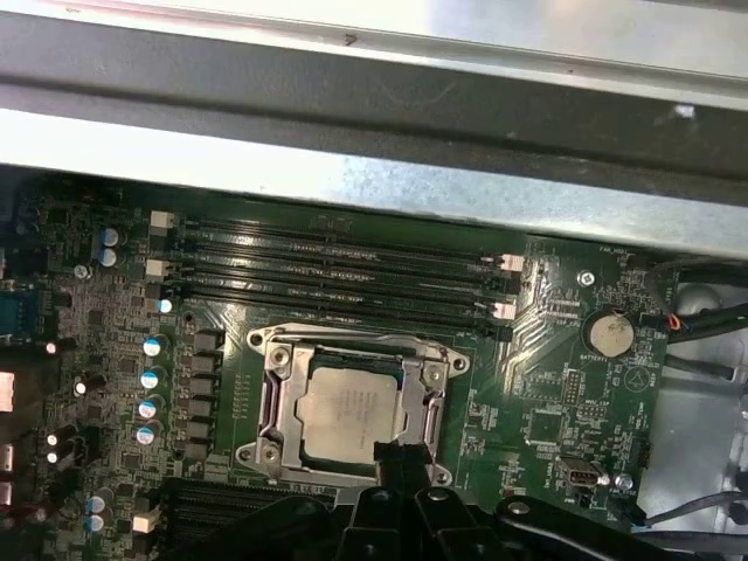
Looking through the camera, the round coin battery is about 210 millimeters away.
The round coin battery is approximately 23 millimeters in width.
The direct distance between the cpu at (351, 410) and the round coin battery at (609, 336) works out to 123 millimeters.
